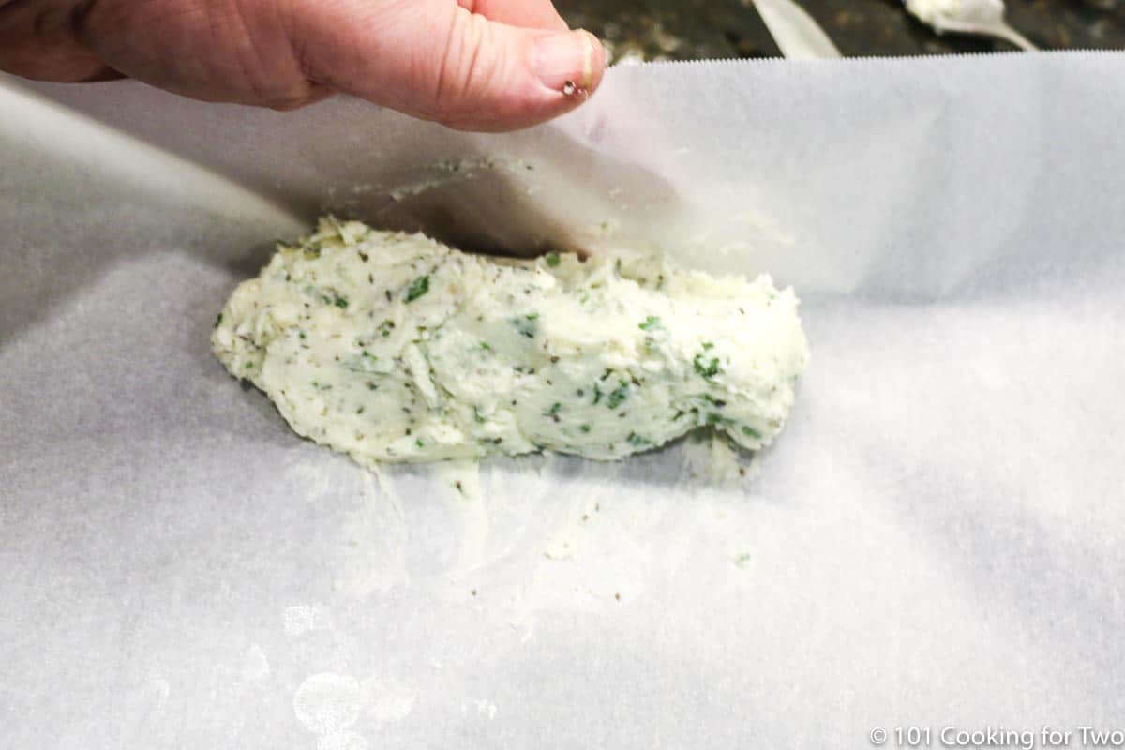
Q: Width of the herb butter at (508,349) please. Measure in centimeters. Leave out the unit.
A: 3.9
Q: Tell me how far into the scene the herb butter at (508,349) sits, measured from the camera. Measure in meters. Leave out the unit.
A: 0.243
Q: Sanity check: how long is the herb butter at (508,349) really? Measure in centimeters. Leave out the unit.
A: 12.3
